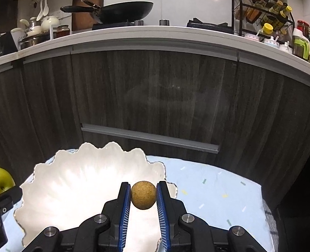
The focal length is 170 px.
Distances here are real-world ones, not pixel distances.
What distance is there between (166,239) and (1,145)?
3.045 ft

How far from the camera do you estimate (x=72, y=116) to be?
690 mm

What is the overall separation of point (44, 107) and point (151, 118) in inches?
21.79

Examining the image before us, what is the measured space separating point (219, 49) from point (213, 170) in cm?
34.8

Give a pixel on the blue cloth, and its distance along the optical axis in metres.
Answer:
[217,200], 0.312 metres

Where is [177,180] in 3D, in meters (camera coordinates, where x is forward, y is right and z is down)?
(0.363, 0.052, 0.122)

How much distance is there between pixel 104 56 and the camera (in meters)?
0.533

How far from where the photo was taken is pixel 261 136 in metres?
0.521

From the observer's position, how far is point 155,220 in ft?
0.817

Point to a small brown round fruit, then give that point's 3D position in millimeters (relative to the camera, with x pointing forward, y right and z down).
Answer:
[143,195], at (113, -8, 50)

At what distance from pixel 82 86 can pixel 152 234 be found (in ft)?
1.909

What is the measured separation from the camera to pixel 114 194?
316 mm

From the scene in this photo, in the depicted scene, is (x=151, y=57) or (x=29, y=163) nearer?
(x=151, y=57)

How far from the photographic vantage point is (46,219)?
223 millimetres

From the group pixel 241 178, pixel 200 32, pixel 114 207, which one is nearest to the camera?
pixel 114 207

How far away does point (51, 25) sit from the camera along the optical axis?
860 millimetres

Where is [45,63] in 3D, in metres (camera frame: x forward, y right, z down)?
(0.592, -0.472, -0.290)

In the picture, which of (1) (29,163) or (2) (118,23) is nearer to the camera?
(2) (118,23)

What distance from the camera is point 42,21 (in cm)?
88.8
